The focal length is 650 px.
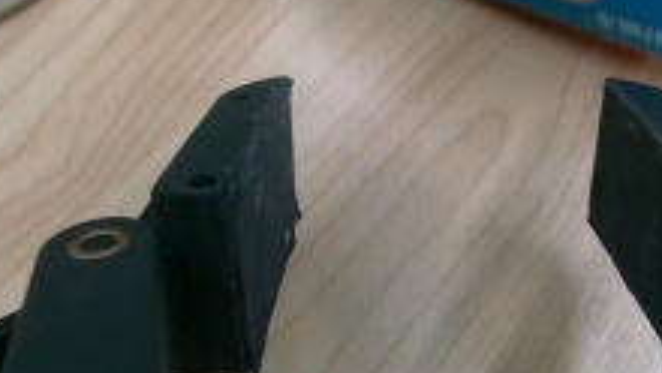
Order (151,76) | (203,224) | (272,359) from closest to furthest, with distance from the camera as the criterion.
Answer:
(203,224) → (272,359) → (151,76)

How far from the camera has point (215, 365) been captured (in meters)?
0.07

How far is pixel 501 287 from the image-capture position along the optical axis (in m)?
0.11

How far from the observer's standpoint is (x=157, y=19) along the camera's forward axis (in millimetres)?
137

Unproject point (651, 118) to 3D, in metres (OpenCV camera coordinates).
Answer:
(0.037, -0.008, 0.072)

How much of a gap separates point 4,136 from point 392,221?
0.07 meters

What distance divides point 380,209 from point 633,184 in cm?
5.0

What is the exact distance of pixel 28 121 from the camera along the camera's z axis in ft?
0.41

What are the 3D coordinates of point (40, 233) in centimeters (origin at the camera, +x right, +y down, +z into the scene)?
(-4.9, 0.8, 11.6)

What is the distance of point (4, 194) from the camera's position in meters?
0.12

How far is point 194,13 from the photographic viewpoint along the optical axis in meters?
0.14

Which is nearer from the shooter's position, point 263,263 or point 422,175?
point 263,263

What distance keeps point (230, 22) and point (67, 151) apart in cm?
4.1

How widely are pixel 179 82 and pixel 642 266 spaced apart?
0.09m

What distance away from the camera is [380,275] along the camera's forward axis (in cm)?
11.1

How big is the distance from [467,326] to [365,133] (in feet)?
0.13

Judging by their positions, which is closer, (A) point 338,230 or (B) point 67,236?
(B) point 67,236

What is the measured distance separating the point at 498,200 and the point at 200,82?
6.2 centimetres

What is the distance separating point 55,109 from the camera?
128 millimetres

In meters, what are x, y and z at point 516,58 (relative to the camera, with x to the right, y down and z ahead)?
(0.039, -0.027, 0.132)

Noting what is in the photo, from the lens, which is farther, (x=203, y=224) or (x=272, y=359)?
(x=272, y=359)

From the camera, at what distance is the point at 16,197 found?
4.71 inches

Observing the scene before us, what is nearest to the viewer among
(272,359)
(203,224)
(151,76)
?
(203,224)
